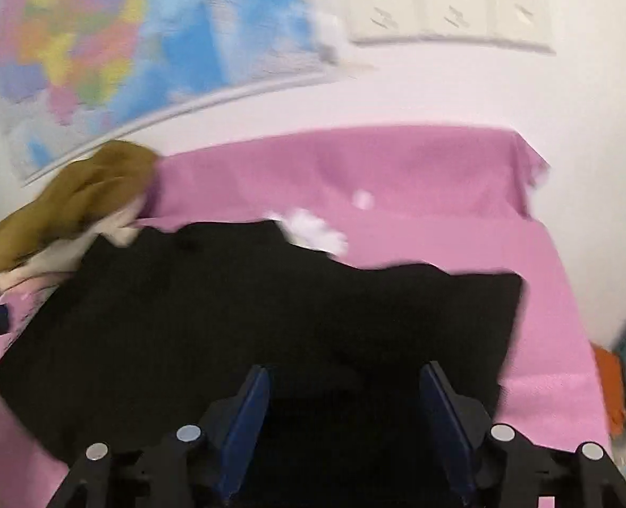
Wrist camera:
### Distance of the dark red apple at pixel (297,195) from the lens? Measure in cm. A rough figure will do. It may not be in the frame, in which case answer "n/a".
n/a

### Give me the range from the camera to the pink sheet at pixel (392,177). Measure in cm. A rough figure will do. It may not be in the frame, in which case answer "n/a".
41 centimetres, roughly.

